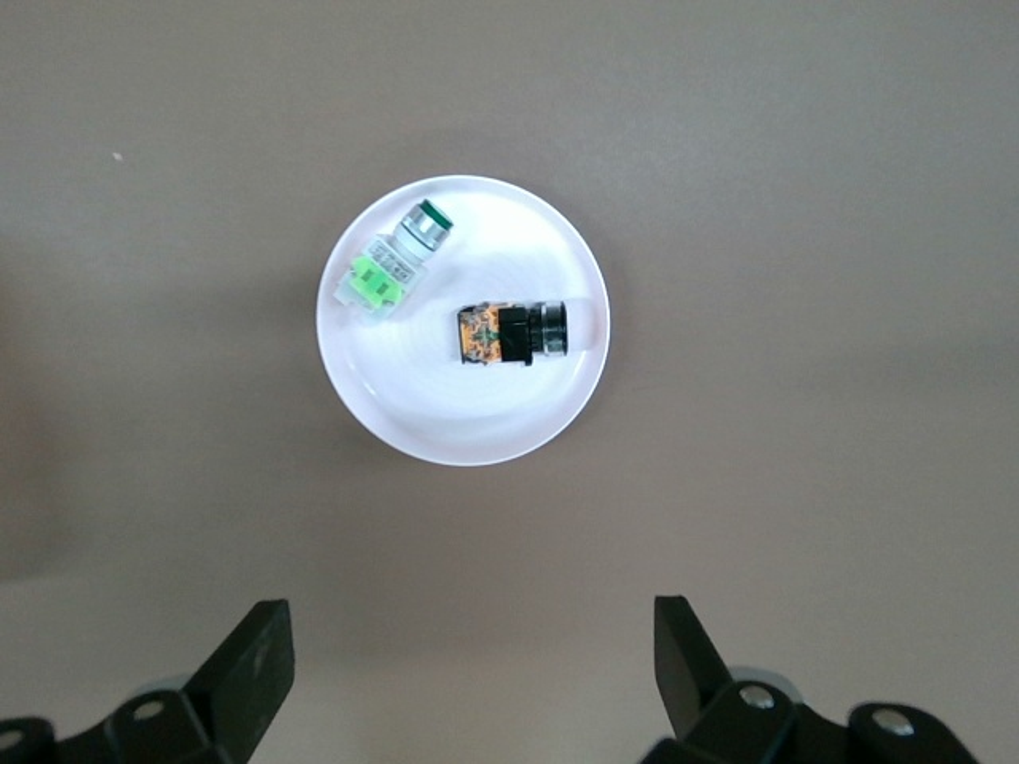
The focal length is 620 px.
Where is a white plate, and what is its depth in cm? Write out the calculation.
Pixel: (443, 409)
Edges: (359, 216), (566, 423)
Span in the image = sqrt((566 - 359)^2 + (423 - 216)^2) = 293 px
Actual span: about 18.4 cm
Depth = focal length * actual span / span in the image = 620 * 18.4 / 293 = 38.9 cm
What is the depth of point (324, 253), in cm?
39.4
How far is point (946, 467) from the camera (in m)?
0.423
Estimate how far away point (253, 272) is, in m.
0.397
